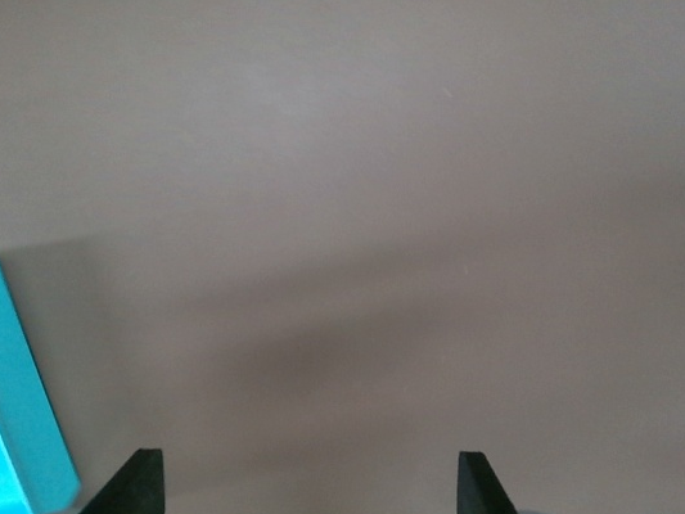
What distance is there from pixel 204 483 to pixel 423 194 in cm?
43.6

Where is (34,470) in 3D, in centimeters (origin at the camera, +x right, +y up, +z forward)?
(-32.4, -22.5, 51.4)

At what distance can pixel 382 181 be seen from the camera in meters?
0.540

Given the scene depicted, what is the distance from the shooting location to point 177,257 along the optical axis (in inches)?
21.37

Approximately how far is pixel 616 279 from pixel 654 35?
26.6 cm

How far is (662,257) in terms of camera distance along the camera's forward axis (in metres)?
0.579

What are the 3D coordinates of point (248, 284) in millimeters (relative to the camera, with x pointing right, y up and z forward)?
(-104, -31, 554)

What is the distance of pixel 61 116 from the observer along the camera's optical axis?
50.5cm

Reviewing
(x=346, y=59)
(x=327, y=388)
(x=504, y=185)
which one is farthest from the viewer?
(x=327, y=388)

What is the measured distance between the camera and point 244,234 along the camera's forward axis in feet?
1.780

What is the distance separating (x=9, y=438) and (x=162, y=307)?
0.192m

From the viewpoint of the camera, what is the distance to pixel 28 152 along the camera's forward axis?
0.510m

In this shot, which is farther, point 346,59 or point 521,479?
point 521,479

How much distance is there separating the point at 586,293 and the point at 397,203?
0.252 metres

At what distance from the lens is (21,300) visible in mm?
542

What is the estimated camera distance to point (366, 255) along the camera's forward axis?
0.556 metres

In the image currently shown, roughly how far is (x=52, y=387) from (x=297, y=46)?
18.35 inches

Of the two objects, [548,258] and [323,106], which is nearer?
[323,106]

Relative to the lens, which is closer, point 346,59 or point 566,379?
point 346,59

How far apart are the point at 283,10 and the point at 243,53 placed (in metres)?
0.057

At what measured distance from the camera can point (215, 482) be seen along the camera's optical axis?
604mm

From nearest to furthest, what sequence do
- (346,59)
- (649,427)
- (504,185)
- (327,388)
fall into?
(346,59)
(504,185)
(327,388)
(649,427)

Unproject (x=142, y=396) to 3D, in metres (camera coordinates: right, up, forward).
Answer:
(-0.234, -0.162, 0.574)
